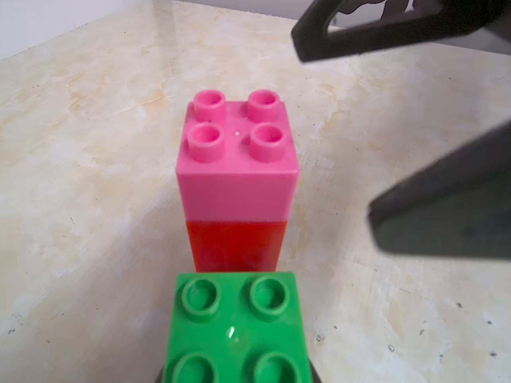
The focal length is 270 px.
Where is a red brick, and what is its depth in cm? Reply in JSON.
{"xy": [233, 245], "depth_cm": 8.7}
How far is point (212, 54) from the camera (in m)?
0.40
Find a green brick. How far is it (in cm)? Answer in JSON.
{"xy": [237, 351], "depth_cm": 5.9}
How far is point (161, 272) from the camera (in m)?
0.18
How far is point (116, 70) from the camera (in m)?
0.36
